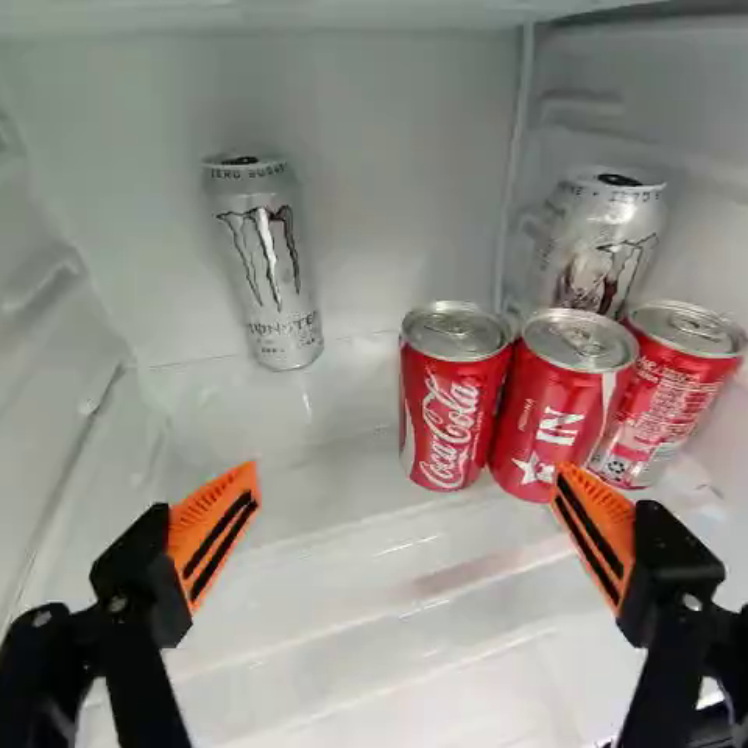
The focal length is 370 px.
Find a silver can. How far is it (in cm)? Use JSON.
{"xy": [253, 190], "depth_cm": 23.5}
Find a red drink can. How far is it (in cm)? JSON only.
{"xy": [692, 346], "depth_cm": 17.5}
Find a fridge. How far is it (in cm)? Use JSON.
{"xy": [77, 381], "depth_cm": 26.5}
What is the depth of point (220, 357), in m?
0.36
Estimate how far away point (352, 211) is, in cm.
31.8
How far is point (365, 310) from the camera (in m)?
0.37
